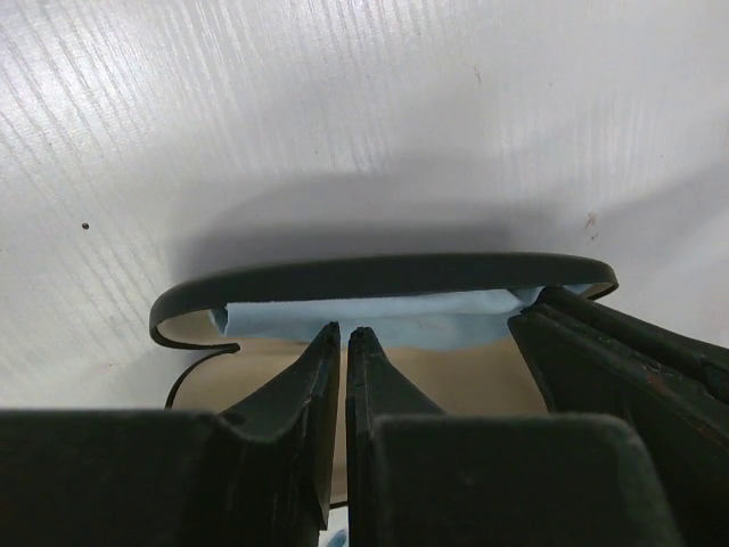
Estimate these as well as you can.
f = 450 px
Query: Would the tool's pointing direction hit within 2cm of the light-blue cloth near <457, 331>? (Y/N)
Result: N
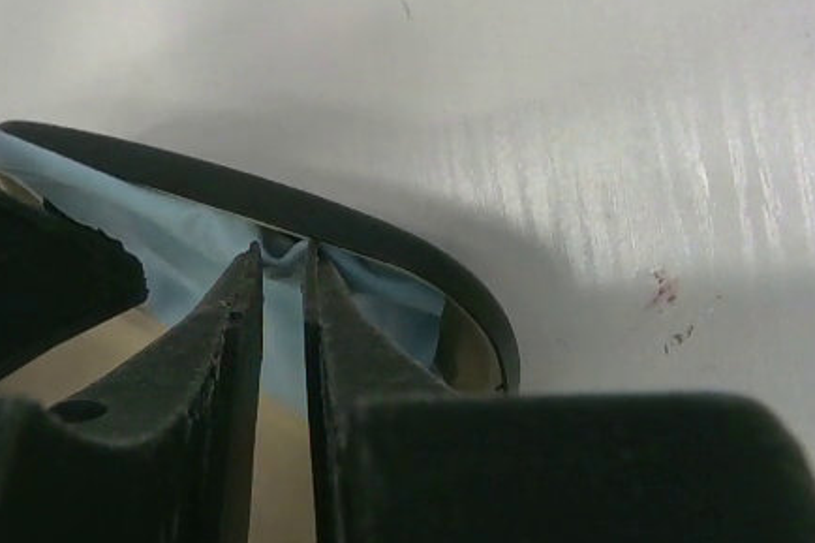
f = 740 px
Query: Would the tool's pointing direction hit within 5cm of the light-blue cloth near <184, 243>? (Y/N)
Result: Y
